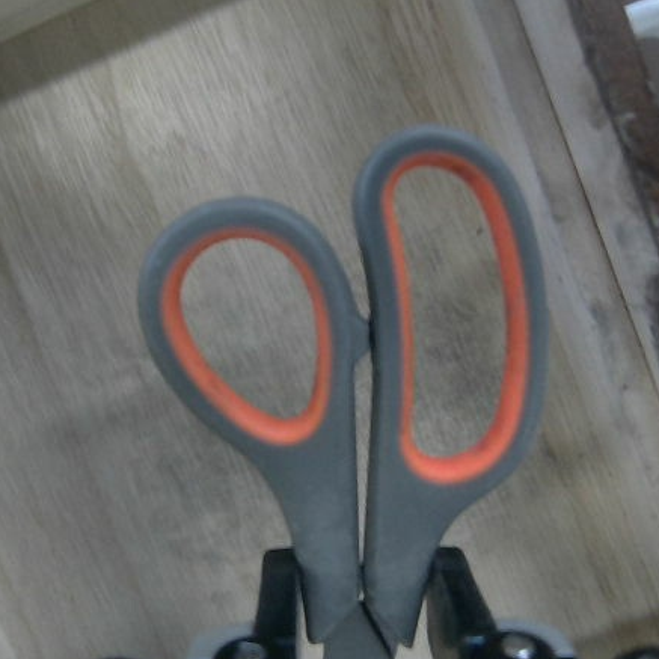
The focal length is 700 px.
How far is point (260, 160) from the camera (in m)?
0.21
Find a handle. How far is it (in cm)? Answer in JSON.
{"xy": [419, 492], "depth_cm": 14.0}
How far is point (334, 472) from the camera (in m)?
0.14
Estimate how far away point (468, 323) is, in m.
0.22
